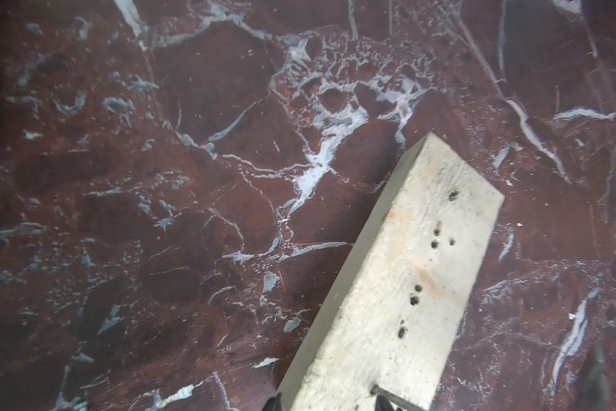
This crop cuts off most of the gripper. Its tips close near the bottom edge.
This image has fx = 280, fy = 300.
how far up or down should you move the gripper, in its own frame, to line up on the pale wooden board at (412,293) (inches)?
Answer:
0.8 in down
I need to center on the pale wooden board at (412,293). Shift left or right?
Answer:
Right
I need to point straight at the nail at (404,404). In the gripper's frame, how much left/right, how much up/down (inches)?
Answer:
1.8 in right, 2.5 in down
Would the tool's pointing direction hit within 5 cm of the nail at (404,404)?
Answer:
No
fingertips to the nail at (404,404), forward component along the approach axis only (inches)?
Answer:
1.8 in
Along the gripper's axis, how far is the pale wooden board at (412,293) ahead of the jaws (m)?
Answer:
0.090 m
